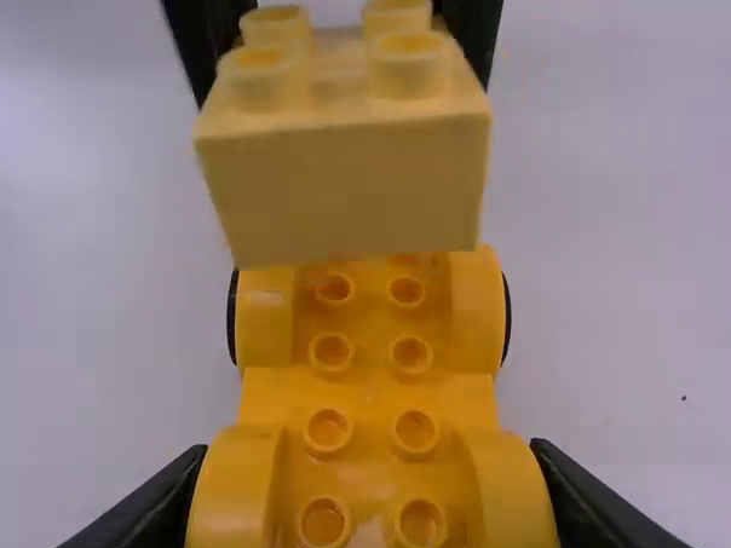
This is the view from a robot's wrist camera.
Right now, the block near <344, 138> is 0.067 m from the gripper tips.
